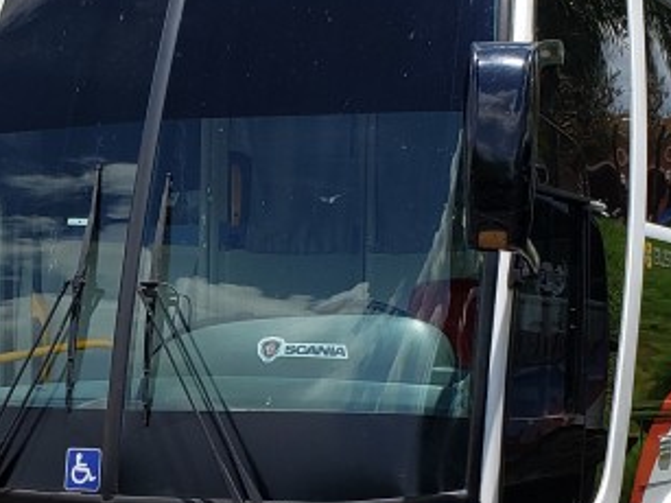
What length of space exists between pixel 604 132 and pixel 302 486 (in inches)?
85.5

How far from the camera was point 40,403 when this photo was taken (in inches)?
215

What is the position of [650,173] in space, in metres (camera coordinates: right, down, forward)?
(1.37, -0.34, 6.94)

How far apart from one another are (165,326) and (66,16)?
4.70 feet

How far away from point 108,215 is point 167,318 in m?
0.48

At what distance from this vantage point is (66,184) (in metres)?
5.74

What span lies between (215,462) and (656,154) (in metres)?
2.91

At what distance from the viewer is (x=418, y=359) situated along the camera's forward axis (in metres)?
5.16

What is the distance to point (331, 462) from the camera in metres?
5.03

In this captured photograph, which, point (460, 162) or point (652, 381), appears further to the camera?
point (652, 381)

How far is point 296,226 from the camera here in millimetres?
5410

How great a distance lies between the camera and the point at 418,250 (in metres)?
5.29

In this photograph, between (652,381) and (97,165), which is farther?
(652,381)

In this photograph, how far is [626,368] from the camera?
6.43 metres

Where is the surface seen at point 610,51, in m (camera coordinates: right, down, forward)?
(1.13, -0.82, 6.56)

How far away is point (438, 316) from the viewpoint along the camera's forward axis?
522cm

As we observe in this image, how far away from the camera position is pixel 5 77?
6063 mm

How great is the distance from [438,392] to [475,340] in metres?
0.22

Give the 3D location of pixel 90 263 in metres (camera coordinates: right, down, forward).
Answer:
(-0.85, 0.04, 5.53)

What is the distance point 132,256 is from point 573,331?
5.48 feet
